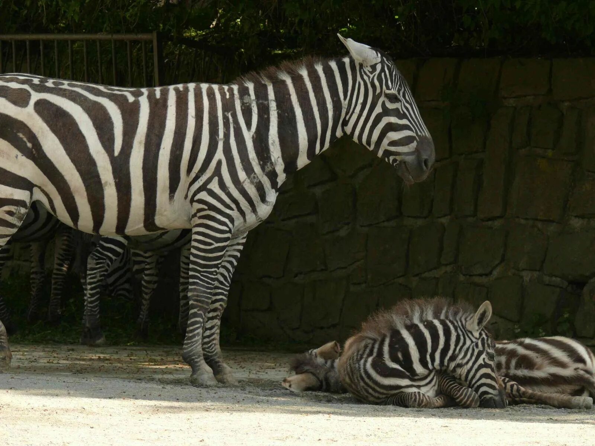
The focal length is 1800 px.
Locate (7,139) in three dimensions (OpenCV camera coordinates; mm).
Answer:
(-1940, -559, 12039)

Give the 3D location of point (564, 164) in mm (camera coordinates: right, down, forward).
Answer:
(2447, -540, 16469)

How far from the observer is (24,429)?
27.3ft

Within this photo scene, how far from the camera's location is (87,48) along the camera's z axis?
2136cm

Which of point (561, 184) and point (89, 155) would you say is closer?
point (89, 155)

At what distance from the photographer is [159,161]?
1250 centimetres

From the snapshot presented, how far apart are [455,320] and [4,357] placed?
3.11 metres

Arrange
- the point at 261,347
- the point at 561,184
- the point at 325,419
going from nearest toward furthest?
the point at 325,419
the point at 561,184
the point at 261,347

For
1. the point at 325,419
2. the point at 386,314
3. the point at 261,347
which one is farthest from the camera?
the point at 261,347

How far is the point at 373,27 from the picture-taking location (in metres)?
18.3

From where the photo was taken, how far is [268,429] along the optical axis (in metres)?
8.95

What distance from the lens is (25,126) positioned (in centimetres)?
1214

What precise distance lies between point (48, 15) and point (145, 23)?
1.70m

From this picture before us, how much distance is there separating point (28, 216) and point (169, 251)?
1.79 meters

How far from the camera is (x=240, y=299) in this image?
68.3 feet

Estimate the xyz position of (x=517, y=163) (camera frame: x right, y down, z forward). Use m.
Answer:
(2.09, -0.57, 17.11)

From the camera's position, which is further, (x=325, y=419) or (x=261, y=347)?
(x=261, y=347)

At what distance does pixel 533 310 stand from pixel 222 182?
521 centimetres

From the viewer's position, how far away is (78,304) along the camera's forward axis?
69.5 feet

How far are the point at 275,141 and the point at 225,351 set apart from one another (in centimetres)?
569

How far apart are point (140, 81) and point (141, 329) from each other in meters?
3.53

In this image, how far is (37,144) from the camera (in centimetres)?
1216
